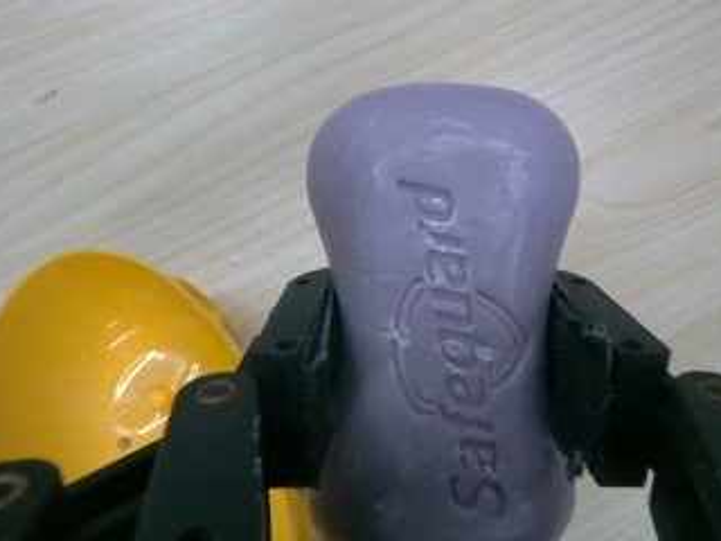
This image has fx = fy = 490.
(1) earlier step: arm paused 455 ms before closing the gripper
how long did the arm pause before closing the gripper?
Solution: It paused for 455 ms.
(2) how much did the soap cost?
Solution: Can't tell the price of the soap from the photo.
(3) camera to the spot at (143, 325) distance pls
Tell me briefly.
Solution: Looks like 16.3 cm.
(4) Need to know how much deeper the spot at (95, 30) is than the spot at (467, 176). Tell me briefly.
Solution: 14.1 cm farther.
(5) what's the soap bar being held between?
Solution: the black gripper fingers
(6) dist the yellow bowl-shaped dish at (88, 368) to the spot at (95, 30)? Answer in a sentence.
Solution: They're about 14.9 cm apart.
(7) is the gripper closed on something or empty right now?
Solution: closed on something
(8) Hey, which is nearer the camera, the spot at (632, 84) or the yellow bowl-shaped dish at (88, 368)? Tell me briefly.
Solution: The yellow bowl-shaped dish at (88, 368), I think.
